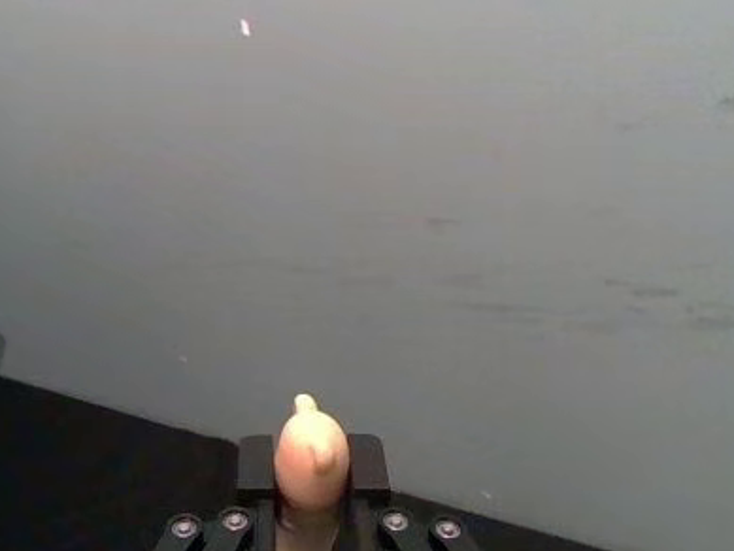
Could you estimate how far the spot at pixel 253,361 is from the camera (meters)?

Maybe 0.630 m.

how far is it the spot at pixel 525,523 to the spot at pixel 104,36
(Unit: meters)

About 0.492 m.

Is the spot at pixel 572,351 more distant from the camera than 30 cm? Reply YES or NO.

YES

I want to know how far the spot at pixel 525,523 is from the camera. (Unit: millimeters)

Approximately 545 mm.

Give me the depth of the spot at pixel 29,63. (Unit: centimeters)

Around 64.0 cm.

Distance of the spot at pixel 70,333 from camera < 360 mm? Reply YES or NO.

NO

